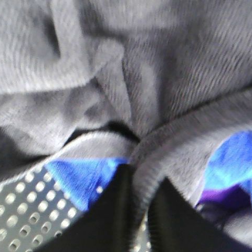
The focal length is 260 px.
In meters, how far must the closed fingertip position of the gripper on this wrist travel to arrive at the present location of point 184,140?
0.04

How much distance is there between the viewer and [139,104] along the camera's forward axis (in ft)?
0.39

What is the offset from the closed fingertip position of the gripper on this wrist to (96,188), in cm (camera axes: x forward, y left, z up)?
(7.5, 2.7, -2.0)

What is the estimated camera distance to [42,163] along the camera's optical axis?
0.16 metres

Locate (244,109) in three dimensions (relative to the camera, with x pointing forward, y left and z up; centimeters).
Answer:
(9.2, -4.3, 0.6)

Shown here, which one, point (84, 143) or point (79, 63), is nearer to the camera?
point (79, 63)

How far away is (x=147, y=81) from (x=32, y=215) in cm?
12.7

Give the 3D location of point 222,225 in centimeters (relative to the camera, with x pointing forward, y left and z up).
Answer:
(19.8, -7.3, -7.5)

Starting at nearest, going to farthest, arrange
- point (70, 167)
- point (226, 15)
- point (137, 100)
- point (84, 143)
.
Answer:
point (226, 15) < point (137, 100) < point (84, 143) < point (70, 167)

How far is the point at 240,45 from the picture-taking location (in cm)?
9.1

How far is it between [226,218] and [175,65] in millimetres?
146

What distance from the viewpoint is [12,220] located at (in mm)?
172

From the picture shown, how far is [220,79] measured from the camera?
96 millimetres

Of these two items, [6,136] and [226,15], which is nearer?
[226,15]

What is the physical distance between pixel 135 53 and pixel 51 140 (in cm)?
6.5

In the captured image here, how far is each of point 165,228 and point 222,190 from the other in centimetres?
13.5

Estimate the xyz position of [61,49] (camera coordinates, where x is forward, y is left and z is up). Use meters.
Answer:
(0.092, 0.023, 0.027)

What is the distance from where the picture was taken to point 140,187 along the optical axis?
9.5 cm

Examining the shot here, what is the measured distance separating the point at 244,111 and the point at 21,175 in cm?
12.8

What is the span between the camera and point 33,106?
131mm

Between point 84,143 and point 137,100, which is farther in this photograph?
point 84,143

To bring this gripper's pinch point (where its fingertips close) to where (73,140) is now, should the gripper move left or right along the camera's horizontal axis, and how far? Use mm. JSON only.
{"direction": "left", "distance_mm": 35}

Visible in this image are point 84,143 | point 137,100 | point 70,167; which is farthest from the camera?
point 70,167

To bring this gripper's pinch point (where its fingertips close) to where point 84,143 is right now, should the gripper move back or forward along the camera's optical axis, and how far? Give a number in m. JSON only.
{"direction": "forward", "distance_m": 0.035}

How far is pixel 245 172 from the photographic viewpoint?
0.460 feet

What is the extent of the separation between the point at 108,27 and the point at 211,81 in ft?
0.15

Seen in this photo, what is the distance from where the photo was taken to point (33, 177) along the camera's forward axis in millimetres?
193
